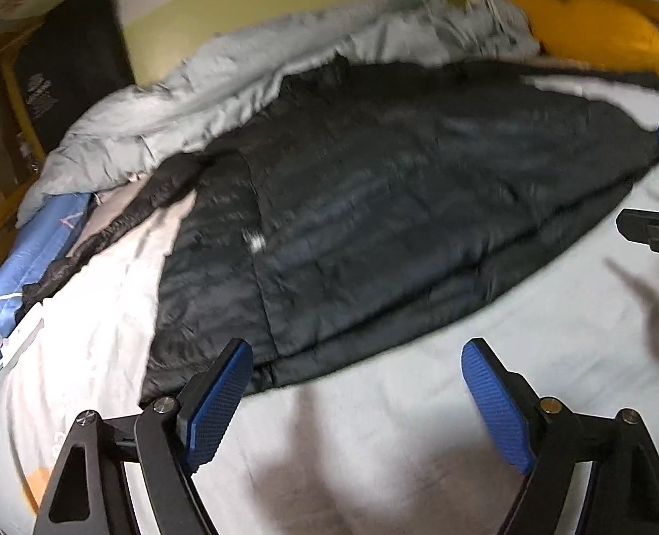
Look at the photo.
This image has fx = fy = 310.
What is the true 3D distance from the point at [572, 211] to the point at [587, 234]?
0.8 inches
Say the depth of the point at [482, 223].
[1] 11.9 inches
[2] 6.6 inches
2
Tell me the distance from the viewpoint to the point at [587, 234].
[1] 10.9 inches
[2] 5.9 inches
2
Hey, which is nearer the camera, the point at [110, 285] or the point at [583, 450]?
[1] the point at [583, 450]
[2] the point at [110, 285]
1
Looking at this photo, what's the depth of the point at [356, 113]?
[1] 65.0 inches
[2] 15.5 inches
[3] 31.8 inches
2
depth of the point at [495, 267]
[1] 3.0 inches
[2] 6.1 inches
2
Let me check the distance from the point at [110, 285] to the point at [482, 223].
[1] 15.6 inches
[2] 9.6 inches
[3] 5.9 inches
1
